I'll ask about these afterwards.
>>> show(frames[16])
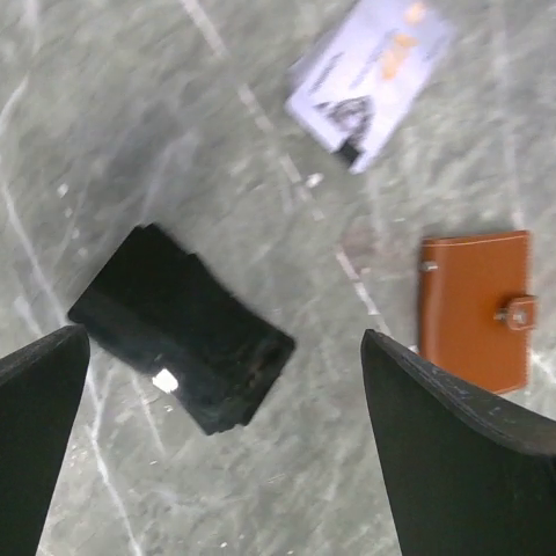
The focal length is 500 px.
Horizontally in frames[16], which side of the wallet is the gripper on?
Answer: left
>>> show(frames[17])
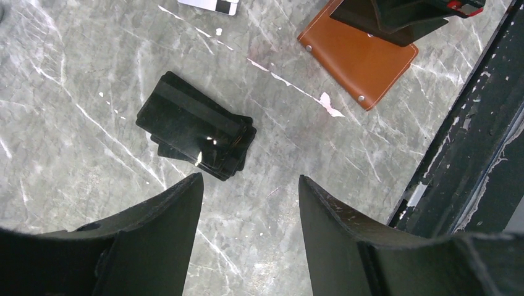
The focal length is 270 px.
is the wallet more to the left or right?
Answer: right
